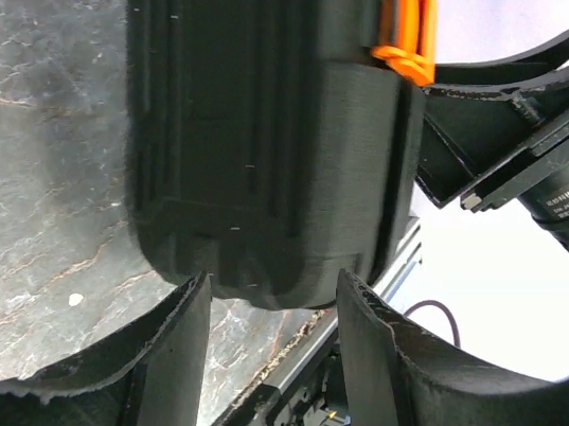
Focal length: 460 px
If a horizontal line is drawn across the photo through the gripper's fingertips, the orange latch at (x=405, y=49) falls above it.
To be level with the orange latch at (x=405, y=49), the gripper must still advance 0.065 m.
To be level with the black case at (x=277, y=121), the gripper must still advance 0.057 m.
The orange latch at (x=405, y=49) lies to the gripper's right.
